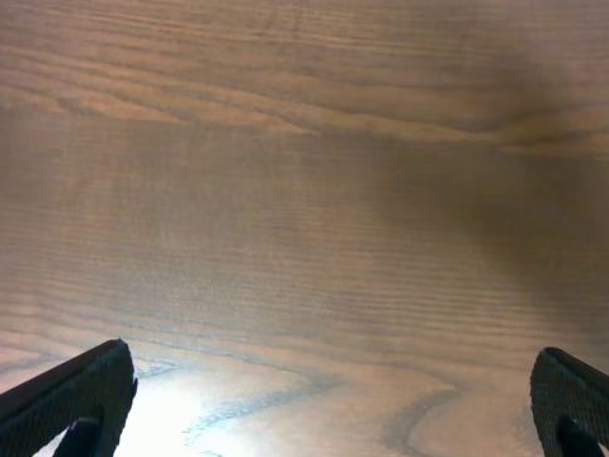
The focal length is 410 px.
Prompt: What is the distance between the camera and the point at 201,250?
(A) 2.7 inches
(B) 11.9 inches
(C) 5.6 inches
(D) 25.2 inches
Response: B

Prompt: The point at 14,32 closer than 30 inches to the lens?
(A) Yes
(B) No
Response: A

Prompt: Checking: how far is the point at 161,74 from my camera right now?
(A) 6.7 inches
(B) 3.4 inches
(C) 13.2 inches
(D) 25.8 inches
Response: C

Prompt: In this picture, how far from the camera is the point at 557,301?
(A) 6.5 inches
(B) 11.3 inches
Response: B

